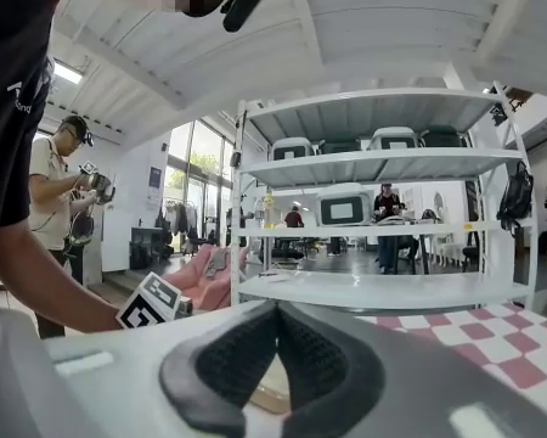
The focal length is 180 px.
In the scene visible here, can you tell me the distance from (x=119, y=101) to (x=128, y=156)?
1528 mm

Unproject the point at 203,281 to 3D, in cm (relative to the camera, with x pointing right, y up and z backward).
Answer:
(-77.2, -69.7, -192.4)

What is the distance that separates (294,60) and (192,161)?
4.816m

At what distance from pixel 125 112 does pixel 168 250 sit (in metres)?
3.268

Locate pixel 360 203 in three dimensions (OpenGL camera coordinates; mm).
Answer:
(501, 85, -994)

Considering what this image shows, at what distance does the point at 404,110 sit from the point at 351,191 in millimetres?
852

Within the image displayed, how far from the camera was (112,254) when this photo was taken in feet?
10.605

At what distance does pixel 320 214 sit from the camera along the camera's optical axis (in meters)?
1.101

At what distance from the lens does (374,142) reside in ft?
3.715

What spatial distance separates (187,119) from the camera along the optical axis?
255.6 cm

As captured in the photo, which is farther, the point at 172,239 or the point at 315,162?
the point at 172,239

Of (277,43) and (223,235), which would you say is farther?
(223,235)

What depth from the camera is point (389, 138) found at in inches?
42.00

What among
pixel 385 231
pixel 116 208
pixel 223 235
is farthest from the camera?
pixel 223 235

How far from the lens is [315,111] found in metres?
1.236

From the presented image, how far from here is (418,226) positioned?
0.850 meters

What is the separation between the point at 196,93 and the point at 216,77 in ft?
1.620

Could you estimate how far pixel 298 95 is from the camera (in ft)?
11.502

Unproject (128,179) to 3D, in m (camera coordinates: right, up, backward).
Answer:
(-3.322, 0.865, -3.519)

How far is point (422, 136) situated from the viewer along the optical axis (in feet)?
3.293

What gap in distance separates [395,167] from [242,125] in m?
1.190

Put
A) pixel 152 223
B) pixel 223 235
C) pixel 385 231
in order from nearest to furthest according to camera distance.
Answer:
1. pixel 385 231
2. pixel 152 223
3. pixel 223 235

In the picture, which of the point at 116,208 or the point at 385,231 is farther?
the point at 116,208
